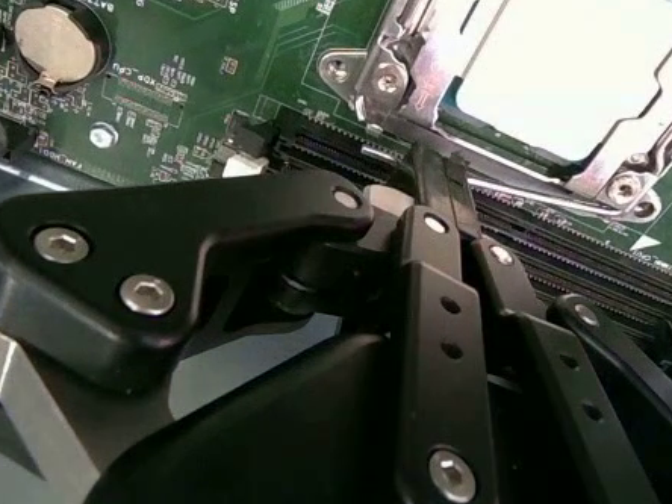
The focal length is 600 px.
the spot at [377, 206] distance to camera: 12.6 centimetres
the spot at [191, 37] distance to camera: 15.0 centimetres
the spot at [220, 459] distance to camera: 6.4 centimetres
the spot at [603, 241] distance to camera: 17.2 centimetres
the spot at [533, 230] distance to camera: 16.9 centimetres
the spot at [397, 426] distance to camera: 6.8 centimetres
